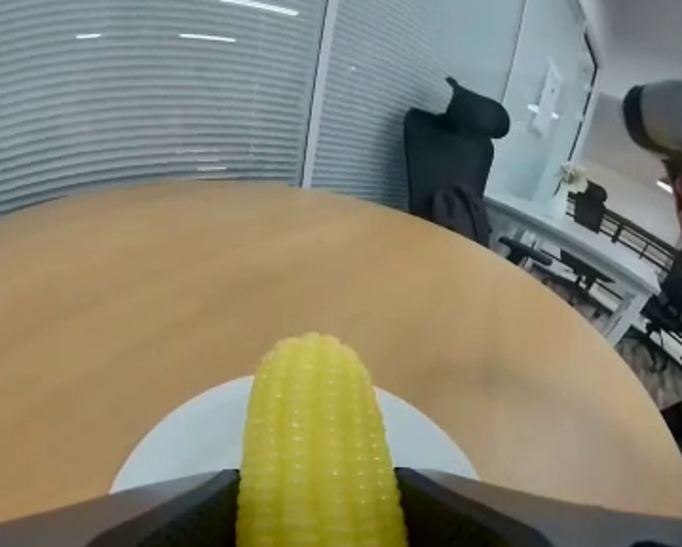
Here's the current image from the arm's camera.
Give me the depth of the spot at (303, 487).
65 millimetres

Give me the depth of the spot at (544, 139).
1867 millimetres

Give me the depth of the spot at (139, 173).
583 millimetres

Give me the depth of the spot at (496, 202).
1300 millimetres

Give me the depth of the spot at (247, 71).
635 millimetres

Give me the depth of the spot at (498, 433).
140 millimetres

